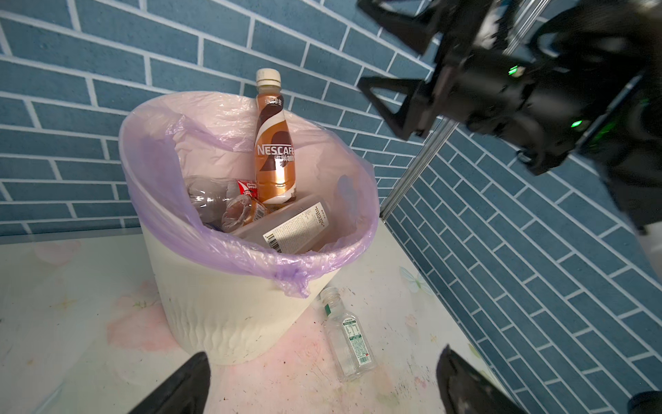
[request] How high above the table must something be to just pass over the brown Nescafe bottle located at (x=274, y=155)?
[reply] 13.5 inches
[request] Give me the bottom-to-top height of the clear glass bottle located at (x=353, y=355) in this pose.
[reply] 2.4 inches
